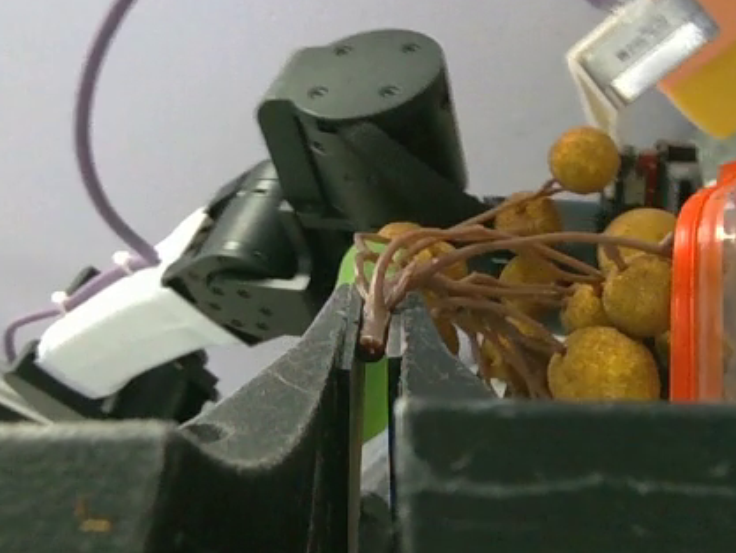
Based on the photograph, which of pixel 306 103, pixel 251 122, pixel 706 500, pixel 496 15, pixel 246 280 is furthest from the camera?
pixel 251 122

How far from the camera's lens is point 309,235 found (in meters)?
0.293

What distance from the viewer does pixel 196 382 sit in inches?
20.85

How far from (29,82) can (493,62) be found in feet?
1.702

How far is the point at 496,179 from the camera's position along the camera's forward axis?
0.831m

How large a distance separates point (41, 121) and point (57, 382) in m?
0.445

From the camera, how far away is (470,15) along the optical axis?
0.742 metres

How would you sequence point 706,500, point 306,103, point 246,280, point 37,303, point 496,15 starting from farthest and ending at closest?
1. point 37,303
2. point 496,15
3. point 246,280
4. point 306,103
5. point 706,500

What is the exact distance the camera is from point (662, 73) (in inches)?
9.07

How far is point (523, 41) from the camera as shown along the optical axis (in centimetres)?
75.6

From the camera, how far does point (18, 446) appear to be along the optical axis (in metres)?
0.035

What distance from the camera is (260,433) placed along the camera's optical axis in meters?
0.076

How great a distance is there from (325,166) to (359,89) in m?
0.031

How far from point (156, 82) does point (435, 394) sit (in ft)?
2.506

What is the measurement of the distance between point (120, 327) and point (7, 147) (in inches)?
20.68

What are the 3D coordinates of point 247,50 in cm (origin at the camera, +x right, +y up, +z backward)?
(-13.3, 25.0, -75.8)

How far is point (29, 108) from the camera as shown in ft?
2.583

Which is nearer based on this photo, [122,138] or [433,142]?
[433,142]

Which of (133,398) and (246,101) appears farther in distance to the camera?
(246,101)

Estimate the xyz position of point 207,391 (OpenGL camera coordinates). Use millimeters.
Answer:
(-120, -85, -538)

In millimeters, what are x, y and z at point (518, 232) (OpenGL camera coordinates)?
(56, 17, -256)

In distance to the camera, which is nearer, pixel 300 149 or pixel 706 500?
pixel 706 500

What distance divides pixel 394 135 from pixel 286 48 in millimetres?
570
